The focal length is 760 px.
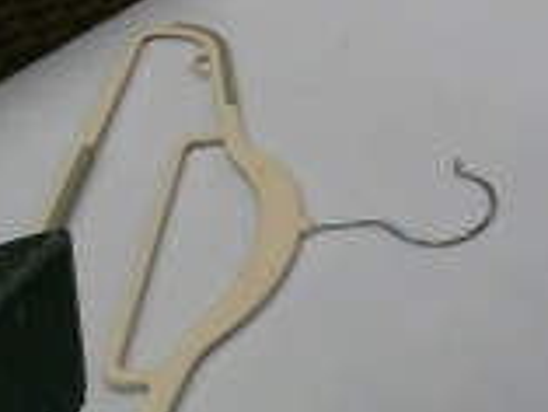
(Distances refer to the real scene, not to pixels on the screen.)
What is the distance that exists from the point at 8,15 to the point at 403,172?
282 millimetres

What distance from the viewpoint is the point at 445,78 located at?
38.7 cm

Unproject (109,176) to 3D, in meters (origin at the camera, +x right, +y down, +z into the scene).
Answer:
(-0.081, -0.015, 0.387)

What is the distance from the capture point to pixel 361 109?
0.382 m

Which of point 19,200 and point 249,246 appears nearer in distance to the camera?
point 249,246

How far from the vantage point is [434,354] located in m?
0.257

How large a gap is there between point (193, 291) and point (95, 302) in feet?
0.139

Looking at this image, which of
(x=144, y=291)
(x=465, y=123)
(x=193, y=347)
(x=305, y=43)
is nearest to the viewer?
(x=193, y=347)

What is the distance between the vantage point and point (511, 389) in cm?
24.0

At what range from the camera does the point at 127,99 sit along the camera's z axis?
44.4 centimetres

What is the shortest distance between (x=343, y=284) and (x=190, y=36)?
0.806 ft

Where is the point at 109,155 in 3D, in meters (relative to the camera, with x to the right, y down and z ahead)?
(-0.084, -0.026, 0.402)

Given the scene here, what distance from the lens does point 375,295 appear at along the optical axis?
0.937 feet

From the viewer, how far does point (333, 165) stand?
1.155 feet

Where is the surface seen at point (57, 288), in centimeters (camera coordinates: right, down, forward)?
(-2.5, 1.0, 9.0)

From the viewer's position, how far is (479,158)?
0.332m

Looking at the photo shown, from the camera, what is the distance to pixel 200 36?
1.566 ft

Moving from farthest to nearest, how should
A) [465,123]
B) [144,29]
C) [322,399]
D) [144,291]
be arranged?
[144,29] > [465,123] > [144,291] > [322,399]

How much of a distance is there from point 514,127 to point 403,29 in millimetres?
119

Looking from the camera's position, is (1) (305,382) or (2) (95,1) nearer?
(1) (305,382)

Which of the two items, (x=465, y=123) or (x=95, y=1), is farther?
(x=95, y=1)

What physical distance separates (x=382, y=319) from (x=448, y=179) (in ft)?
0.269

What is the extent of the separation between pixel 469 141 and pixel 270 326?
13.1cm
